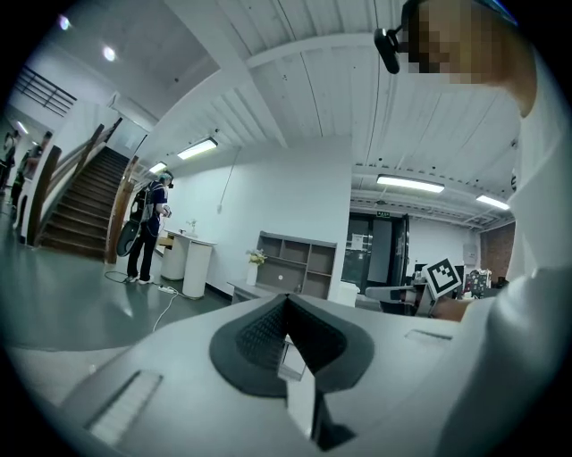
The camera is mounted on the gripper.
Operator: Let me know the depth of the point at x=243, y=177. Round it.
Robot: It's about 80 in away.
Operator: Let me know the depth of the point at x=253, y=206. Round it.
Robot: It's about 72 in away.
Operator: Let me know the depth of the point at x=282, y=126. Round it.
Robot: It's about 63 in away.
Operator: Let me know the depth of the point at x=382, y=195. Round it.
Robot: It's about 96 in away.
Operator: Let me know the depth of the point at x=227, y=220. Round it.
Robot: It's about 76 in away.
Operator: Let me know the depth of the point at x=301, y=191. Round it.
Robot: It's about 63 in away.
